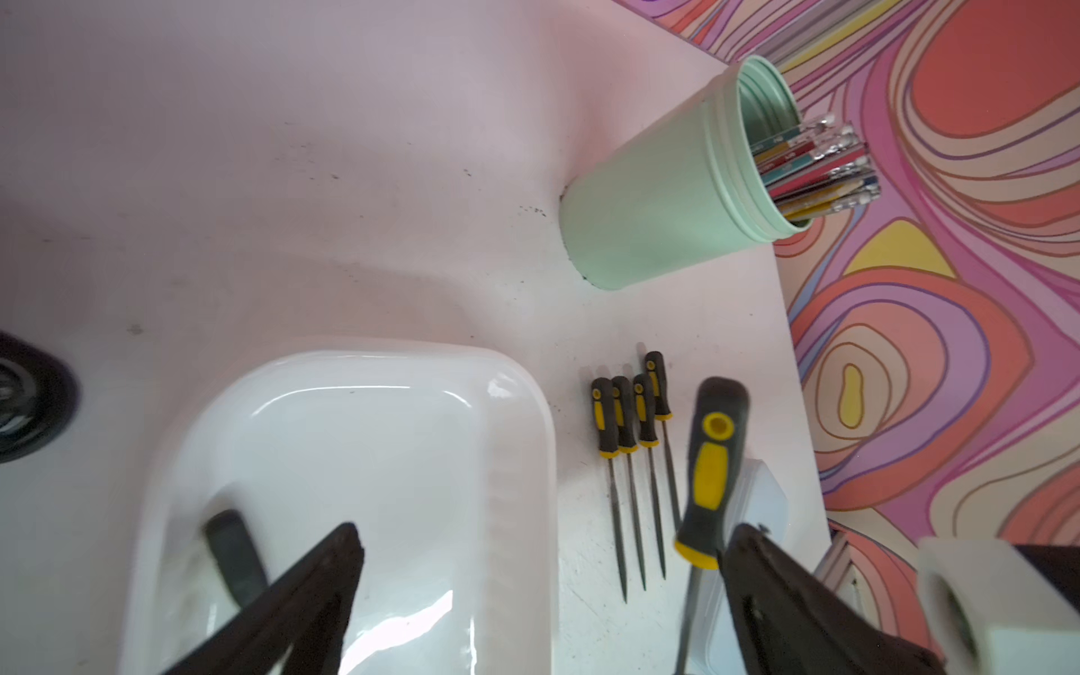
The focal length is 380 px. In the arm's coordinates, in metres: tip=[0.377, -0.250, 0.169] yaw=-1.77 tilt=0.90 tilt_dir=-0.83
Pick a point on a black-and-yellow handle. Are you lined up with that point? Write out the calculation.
Black-and-yellow handle: at (643, 387)
Going straight down, the gripper lands at: (381, 475)
Error right in the image ≈ 0.217 m
Error up in the image ≈ 0.055 m
Image right, in the arm's axes = (cos(yaw), sin(yaw)) = (cos(-1.77), sin(-1.77)) = (-0.198, -0.980)
Image up, in the arm's axes = (-sin(yaw), cos(yaw)) = (0.980, -0.198)
Move = error right * image right + error up * image up = 0.217 * (-0.198, -0.980) + 0.055 * (0.980, -0.198) = (0.011, -0.224) m
Goal = tip + move = (0.377, -0.250) + (0.011, -0.224) = (0.388, -0.474) m
Length of the move = sqrt(0.011^2 + (-0.224)^2) = 0.224 m
Lined up (within 0.02 m)? 0.224 >= 0.02, so no
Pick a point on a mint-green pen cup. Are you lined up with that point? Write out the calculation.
Mint-green pen cup: at (673, 205)
Going straight down, the gripper lands at: (381, 475)
Error right in the image ≈ 0.138 m
Error up in the image ≈ 0.155 m
Image right, in the arm's axes = (cos(yaw), sin(yaw)) = (cos(-1.77), sin(-1.77)) = (-0.198, -0.980)
Image up, in the arm's axes = (-sin(yaw), cos(yaw)) = (0.980, -0.198)
Move = error right * image right + error up * image up = 0.138 * (-0.198, -0.980) + 0.155 * (0.980, -0.198) = (0.125, -0.166) m
Goal = tip + move = (0.377, -0.250) + (0.125, -0.166) = (0.502, -0.416) m
Length of the move = sqrt(0.125^2 + (-0.166)^2) = 0.208 m
Lined up (within 0.02 m)? 0.208 >= 0.02, so no
